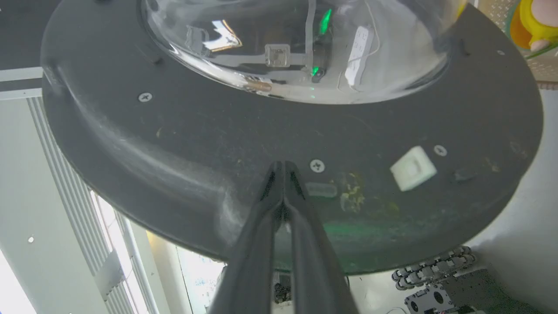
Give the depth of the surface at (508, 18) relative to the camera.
34.5 centimeters
